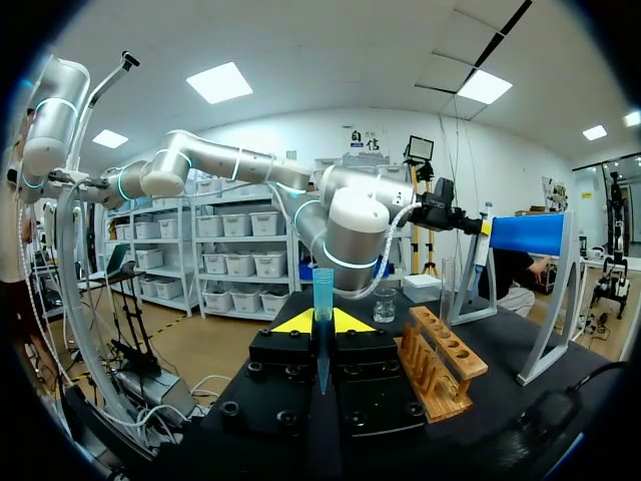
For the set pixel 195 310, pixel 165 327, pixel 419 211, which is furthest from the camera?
pixel 195 310

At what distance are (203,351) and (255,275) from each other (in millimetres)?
975

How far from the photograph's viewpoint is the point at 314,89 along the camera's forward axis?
6.813 ft

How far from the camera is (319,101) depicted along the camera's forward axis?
2.339 metres

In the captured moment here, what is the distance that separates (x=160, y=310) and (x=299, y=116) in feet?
10.773

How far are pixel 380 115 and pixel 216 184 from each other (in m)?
2.238

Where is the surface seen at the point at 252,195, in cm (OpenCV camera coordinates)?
(-73.9, -39.6, 206.2)

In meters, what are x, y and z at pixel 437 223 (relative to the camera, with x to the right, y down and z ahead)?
(0.222, -0.021, 0.375)

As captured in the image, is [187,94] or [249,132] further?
[249,132]

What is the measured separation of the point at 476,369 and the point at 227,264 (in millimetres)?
2269

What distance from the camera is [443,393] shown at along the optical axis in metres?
0.202

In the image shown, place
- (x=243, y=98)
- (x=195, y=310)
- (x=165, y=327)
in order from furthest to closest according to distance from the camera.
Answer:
(x=195, y=310) > (x=243, y=98) > (x=165, y=327)

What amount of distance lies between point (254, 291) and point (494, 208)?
3432 millimetres

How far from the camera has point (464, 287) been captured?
1.407ft

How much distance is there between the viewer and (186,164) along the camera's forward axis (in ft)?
1.550

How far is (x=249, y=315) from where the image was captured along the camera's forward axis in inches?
81.40

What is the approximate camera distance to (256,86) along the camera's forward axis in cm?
190.5

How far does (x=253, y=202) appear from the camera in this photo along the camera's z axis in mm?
2351

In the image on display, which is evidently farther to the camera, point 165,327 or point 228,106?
point 228,106

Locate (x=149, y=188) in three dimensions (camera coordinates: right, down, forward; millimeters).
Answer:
(-471, -122, 413)

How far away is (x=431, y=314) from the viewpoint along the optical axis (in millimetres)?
346

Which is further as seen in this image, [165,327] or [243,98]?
[243,98]

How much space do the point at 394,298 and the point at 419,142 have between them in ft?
5.473
